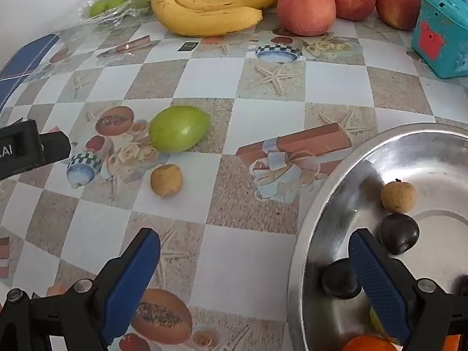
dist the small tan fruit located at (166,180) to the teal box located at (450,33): 12 inches
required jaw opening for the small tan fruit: 1 inch
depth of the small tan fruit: 8 inches
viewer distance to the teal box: 8 inches
